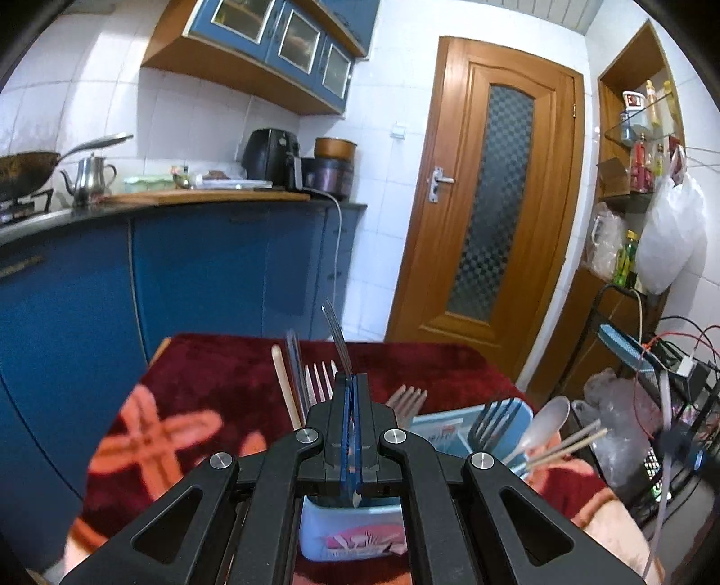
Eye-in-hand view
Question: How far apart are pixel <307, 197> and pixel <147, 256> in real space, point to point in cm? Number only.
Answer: 60.0

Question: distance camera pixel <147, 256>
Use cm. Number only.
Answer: 46.4

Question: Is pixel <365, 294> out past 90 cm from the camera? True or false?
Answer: True.

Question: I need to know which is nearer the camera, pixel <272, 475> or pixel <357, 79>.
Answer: pixel <272, 475>

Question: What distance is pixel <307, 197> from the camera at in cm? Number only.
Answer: 91.8

